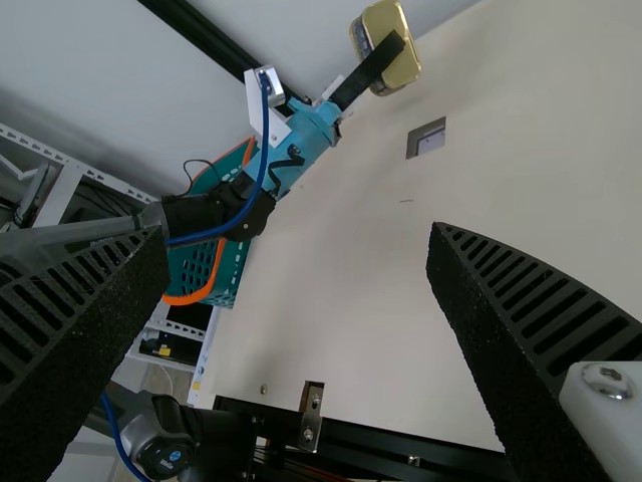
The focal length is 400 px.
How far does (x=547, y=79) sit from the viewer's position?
449 millimetres

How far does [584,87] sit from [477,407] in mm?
347

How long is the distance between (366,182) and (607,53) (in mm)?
324

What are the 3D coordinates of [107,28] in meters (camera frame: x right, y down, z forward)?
(-0.454, -0.450, 0.827)

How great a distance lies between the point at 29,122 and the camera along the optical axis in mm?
1206

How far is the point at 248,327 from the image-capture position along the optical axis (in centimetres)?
68.4

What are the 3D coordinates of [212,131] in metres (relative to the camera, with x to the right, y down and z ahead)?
(-0.304, -0.303, 1.089)

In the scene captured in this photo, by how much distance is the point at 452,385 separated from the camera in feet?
1.277

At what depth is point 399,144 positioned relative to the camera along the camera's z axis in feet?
1.937

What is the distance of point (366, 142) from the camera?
2.139 feet

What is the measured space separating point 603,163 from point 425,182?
0.656 ft

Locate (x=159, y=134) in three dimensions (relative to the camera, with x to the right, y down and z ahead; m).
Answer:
(-0.472, -0.310, 1.144)

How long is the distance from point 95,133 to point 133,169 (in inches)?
7.41

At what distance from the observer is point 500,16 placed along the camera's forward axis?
1.784 feet

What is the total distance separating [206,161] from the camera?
120.7 centimetres

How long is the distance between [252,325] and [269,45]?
553 mm

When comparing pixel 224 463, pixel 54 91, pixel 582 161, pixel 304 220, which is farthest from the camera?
pixel 54 91

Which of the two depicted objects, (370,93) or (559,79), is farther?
(370,93)

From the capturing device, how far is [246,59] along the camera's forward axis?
0.802 meters

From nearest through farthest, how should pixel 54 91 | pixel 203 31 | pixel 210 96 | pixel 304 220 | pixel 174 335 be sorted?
pixel 304 220 → pixel 203 31 → pixel 210 96 → pixel 54 91 → pixel 174 335

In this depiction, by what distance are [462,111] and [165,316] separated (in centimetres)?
116.6

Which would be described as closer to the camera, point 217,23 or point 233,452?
point 233,452

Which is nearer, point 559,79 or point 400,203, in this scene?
point 559,79
